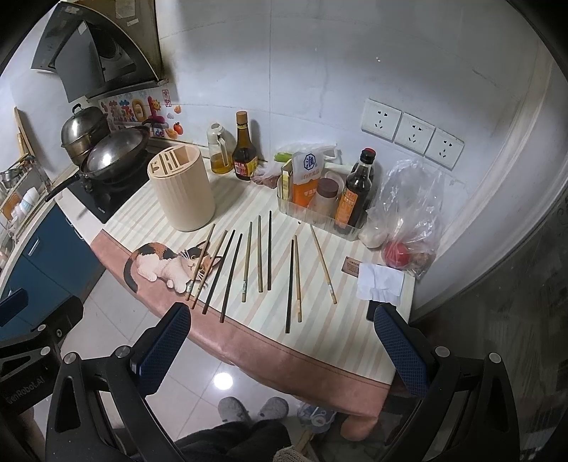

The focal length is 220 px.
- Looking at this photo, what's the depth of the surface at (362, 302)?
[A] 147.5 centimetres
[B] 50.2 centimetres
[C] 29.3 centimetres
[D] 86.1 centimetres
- B
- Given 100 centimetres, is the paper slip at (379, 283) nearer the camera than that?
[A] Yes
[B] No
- A
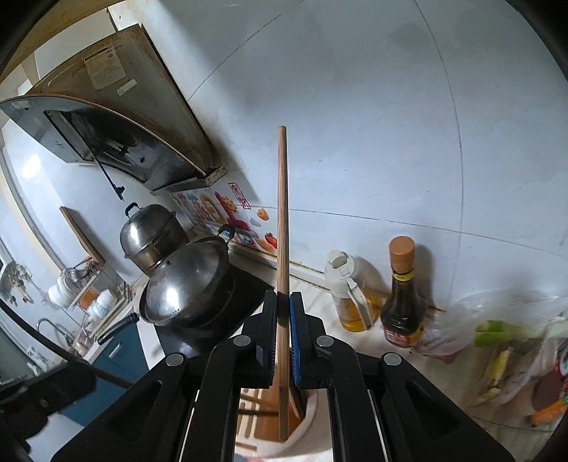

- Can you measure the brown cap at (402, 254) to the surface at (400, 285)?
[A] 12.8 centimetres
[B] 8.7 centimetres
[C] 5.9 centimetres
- C
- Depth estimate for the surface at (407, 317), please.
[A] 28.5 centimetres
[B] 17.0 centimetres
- A
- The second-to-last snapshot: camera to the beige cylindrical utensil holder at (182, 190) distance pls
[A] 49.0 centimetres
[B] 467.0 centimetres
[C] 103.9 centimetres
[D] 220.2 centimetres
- A
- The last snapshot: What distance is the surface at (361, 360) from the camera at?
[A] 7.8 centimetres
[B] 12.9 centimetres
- A
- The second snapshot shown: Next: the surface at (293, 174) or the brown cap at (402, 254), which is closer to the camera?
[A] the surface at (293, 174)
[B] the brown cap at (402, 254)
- B
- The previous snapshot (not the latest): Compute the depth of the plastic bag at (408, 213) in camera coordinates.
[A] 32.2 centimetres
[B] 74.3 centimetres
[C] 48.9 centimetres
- C
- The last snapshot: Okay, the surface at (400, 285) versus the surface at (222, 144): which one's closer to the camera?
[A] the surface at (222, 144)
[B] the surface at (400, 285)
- B
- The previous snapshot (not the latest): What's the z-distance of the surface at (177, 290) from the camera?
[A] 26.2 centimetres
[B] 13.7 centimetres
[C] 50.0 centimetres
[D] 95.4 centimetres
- C
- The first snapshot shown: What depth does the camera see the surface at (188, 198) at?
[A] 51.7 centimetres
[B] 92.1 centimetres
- A
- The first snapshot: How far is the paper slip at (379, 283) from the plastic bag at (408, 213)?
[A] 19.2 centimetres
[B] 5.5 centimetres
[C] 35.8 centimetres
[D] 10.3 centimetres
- A
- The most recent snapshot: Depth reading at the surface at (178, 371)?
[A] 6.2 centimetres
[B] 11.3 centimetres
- A
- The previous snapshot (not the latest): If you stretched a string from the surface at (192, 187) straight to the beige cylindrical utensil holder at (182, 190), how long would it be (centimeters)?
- 2.7 centimetres.
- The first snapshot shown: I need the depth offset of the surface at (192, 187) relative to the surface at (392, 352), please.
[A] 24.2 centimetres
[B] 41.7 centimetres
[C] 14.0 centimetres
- B
